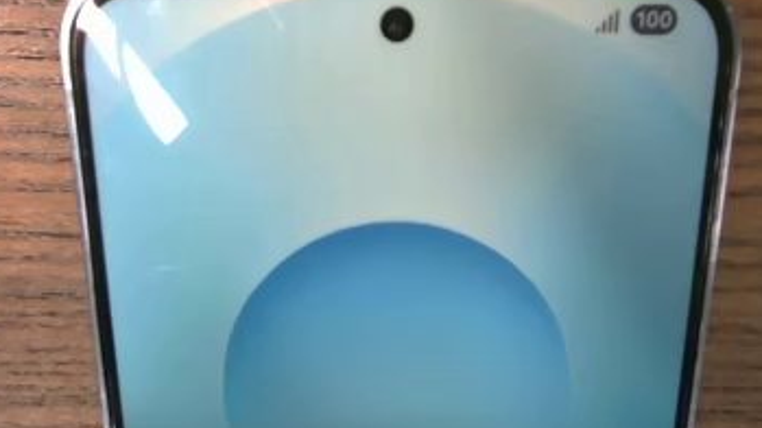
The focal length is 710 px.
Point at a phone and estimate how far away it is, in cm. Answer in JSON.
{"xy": [402, 151], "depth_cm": 7.5}
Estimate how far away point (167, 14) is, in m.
0.073
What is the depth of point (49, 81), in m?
0.083
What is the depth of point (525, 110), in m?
0.075
